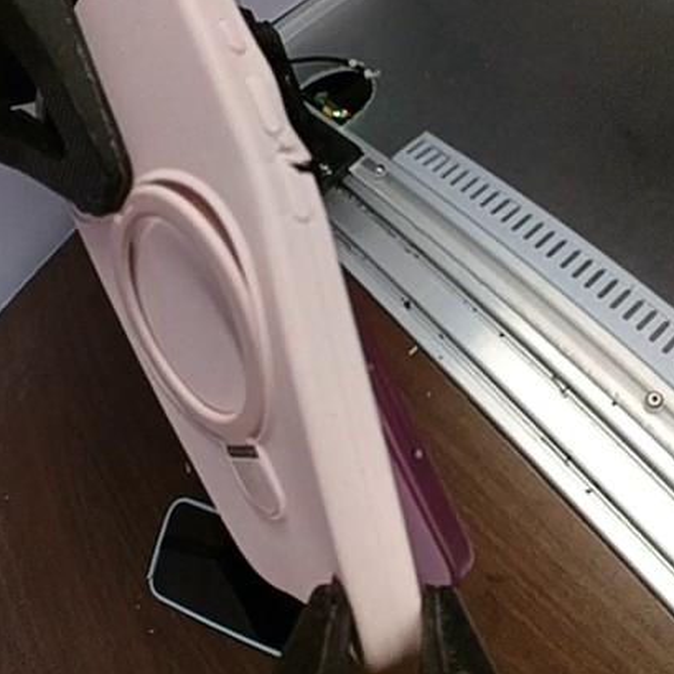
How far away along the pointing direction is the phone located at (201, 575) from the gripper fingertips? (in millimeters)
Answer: Looks like 166 millimeters.
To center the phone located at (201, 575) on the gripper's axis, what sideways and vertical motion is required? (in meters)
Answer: It's 0.119 meters left and 0.198 meters down in the gripper's frame.
